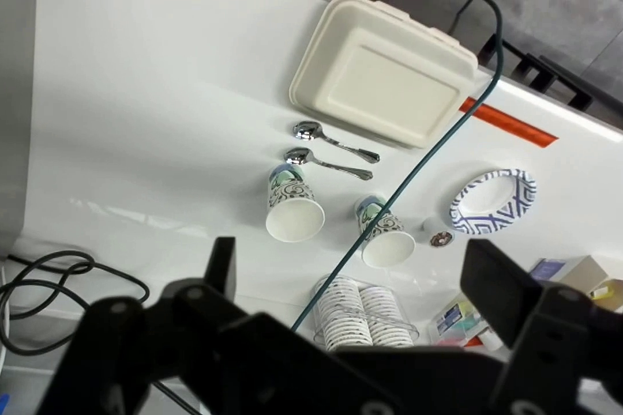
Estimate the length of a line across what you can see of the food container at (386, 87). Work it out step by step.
True size ≈ 21.7 cm
Edge pixels: (309, 42), (458, 108)
Size in the image = √((458 - 309)² + (108 - 42)²) = 163 px
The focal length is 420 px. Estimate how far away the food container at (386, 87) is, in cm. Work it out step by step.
Distance = focal length · true size / size in the image = 420 · 21.7 / 163 = 55.9 cm
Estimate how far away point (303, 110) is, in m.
0.62
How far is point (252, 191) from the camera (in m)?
0.71
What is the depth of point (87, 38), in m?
0.53
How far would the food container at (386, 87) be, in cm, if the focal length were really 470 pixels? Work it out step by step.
Distance = focal length · true size / size in the image = 470 · 21.7 / 163 = 62.6 cm
